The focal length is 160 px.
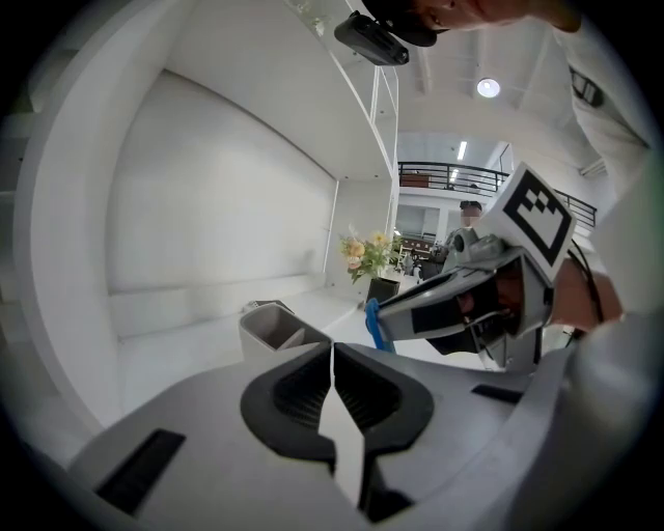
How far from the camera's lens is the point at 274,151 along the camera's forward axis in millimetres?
379

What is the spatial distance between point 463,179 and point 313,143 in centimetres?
489.2

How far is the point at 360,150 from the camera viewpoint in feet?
1.343

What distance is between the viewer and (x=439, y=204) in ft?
10.849

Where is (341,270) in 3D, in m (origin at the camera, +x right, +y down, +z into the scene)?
(0.046, 0.017, 0.682)

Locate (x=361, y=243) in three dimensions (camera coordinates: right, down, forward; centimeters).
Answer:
(8.3, -6.3, 42.4)

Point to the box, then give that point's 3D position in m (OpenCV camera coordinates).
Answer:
[272,325], at (-0.102, 0.102, 0.252)

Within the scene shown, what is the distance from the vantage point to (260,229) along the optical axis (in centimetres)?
41.2

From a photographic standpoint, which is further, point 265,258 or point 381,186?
point 381,186

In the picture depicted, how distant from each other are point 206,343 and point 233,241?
24.0 cm

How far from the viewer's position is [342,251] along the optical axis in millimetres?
461

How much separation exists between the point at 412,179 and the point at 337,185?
4167 mm

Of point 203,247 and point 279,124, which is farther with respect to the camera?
point 279,124

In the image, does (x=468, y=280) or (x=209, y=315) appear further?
(x=209, y=315)

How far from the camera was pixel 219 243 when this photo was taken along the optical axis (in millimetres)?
318

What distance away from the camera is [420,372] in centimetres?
6.1

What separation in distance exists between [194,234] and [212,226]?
44 millimetres

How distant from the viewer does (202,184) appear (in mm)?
253
